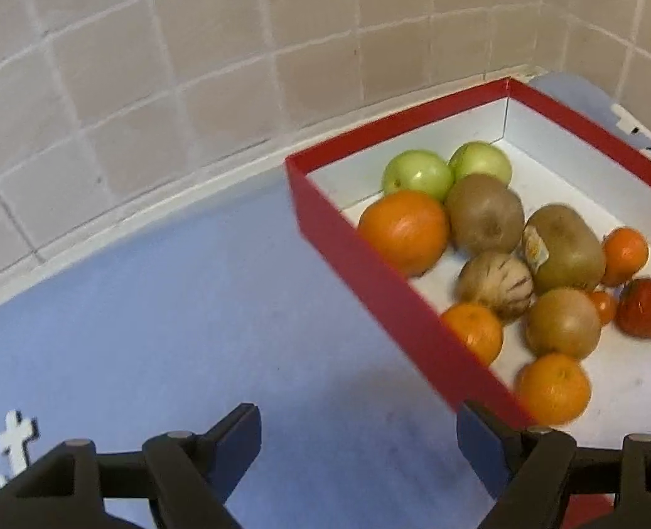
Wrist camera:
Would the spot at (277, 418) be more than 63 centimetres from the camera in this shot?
No
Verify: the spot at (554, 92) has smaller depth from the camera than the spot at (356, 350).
No
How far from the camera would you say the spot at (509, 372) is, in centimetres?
25.1 centimetres
